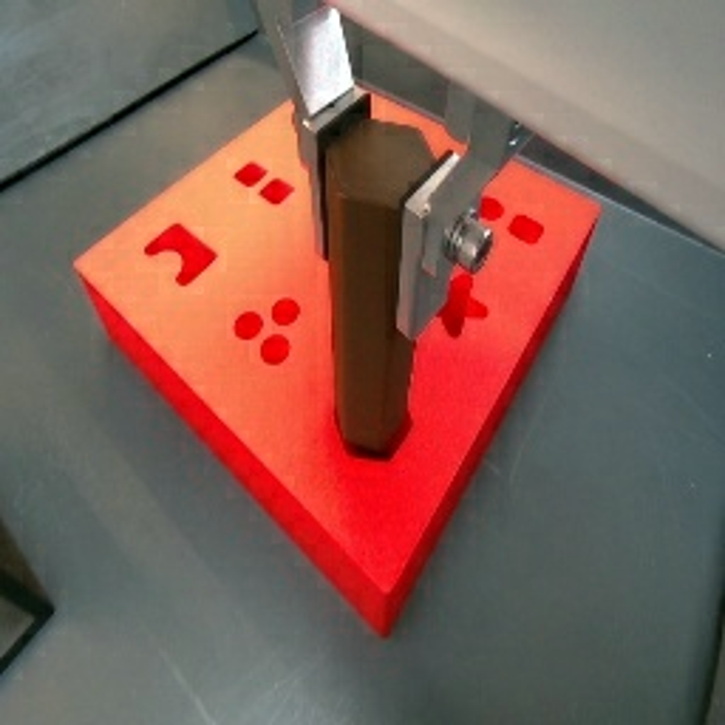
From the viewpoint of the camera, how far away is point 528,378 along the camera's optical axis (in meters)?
0.27

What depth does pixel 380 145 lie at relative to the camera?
0.13m

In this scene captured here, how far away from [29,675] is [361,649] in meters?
0.15

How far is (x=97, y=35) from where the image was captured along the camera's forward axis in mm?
423

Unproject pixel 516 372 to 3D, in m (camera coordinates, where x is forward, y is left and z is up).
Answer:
(0.230, -0.085, -0.004)

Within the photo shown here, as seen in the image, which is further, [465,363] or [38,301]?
[38,301]

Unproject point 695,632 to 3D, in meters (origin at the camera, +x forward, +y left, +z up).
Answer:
(0.202, -0.157, -0.094)

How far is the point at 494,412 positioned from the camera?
8.56 inches

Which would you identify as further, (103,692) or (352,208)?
(103,692)

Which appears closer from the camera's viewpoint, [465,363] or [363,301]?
[363,301]

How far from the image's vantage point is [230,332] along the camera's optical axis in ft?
0.75

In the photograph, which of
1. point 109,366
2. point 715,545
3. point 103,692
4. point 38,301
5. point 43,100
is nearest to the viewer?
point 103,692

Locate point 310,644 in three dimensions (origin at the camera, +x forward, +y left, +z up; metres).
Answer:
(0.202, 0.020, -0.097)

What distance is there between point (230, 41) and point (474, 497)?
18.43 inches

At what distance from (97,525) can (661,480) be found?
0.30m

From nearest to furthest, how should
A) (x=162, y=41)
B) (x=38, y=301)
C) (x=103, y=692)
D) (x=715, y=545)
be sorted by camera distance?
1. (x=103, y=692)
2. (x=715, y=545)
3. (x=38, y=301)
4. (x=162, y=41)

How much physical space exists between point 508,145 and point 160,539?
0.21 m

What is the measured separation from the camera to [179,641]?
0.20 m

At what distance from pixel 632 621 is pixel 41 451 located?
1.047ft

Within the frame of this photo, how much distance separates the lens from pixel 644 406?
262 mm

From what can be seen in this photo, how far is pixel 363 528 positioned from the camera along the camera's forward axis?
0.580 feet

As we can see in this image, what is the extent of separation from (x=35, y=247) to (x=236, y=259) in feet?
0.66

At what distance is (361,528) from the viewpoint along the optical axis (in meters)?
0.18
